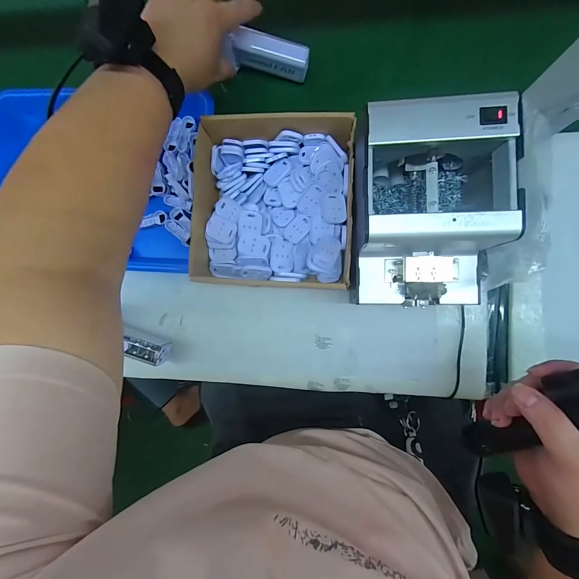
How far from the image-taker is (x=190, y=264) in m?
0.331

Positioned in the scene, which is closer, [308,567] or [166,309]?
[308,567]

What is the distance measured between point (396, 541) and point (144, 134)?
1.439 ft

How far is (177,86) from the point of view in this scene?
277 millimetres

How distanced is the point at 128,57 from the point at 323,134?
0.205 meters

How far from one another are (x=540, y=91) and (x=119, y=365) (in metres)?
0.438

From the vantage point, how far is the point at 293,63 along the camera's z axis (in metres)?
0.366

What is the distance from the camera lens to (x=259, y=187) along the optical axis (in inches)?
14.64

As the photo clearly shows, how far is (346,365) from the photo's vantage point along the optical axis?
14.70 inches

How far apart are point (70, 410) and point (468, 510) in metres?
0.485

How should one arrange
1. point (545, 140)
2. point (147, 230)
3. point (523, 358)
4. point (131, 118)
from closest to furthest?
point (131, 118) → point (545, 140) → point (523, 358) → point (147, 230)

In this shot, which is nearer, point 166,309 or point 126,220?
point 126,220

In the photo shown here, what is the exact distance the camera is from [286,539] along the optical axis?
0.213m

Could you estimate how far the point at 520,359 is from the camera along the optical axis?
1.156 feet

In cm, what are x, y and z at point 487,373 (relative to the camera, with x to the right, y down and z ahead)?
(25.3, 10.7, 35.9)

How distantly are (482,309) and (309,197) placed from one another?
26.3cm

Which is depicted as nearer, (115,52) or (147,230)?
(115,52)

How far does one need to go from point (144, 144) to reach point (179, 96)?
3.06 inches

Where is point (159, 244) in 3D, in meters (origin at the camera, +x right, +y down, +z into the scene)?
(-0.201, -0.069, 0.433)

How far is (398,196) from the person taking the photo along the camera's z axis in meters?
0.325

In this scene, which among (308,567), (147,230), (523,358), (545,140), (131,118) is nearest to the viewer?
(308,567)

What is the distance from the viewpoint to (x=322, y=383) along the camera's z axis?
37.5 centimetres

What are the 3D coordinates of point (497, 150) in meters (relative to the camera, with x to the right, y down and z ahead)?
(0.184, -0.122, 0.247)
